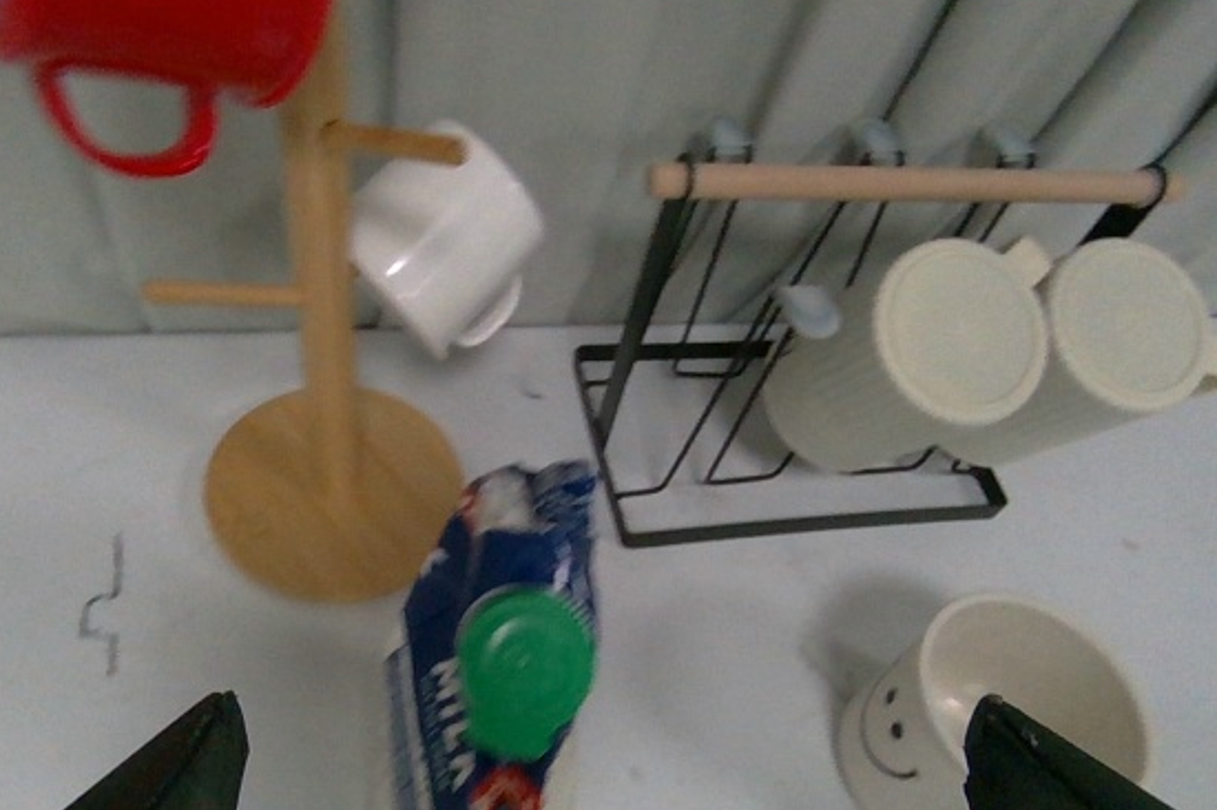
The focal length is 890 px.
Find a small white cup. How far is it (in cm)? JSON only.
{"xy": [934, 352], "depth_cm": 32.6}
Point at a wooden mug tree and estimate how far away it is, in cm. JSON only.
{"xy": [335, 481], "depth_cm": 41.0}
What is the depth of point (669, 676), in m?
0.410
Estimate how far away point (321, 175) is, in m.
0.276
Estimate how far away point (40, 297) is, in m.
0.435
